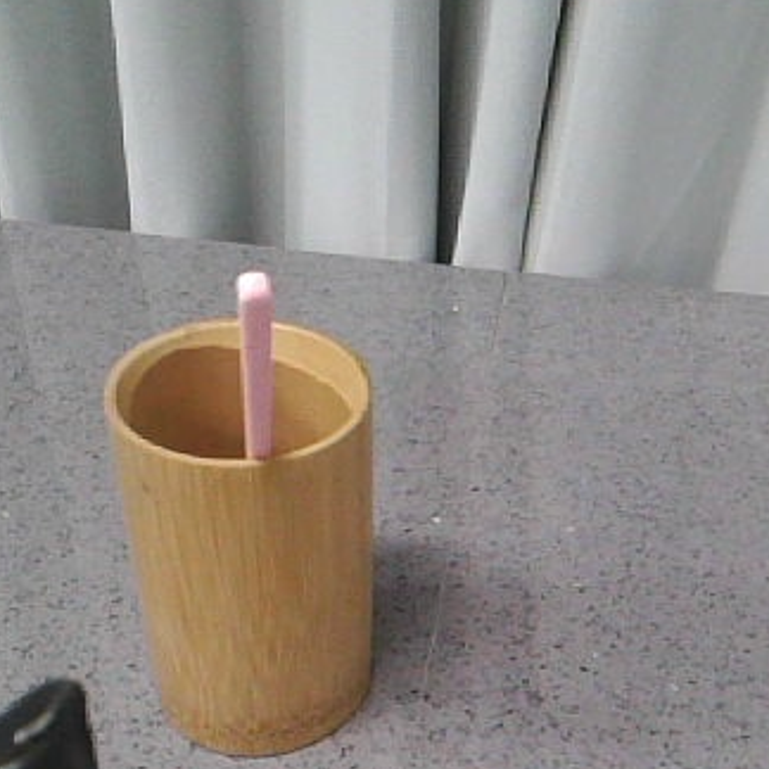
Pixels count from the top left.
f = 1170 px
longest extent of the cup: 14.5 cm
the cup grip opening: 7.4 cm
